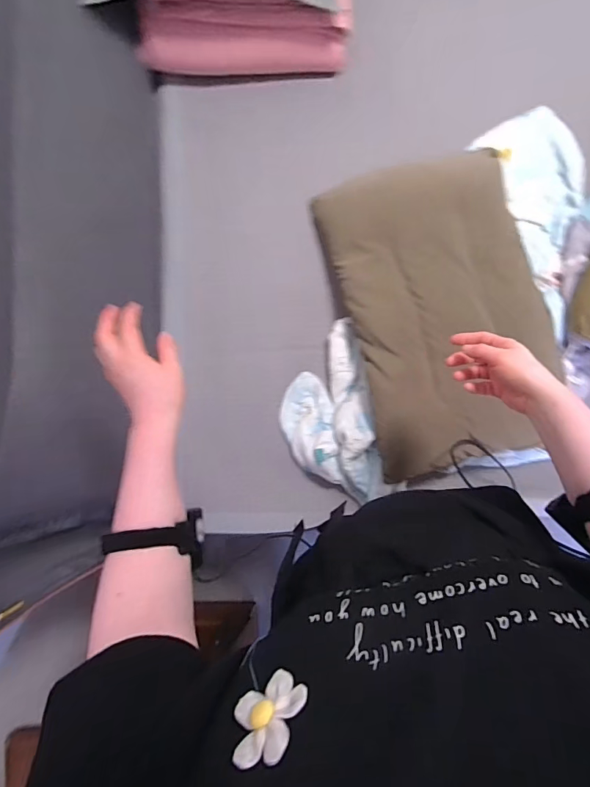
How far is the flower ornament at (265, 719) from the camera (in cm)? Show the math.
Endpoints: (284, 669), (241, 770)
True size: about 6.2 cm
Size in the image = sqrt((284 - 241)^2 + (770 - 669)^2) = 110 px
Focal length: about 430 px
Distance from the camera = focal length * true size / size in the image = 430 * 6.2 / 110 = 24.2 cm
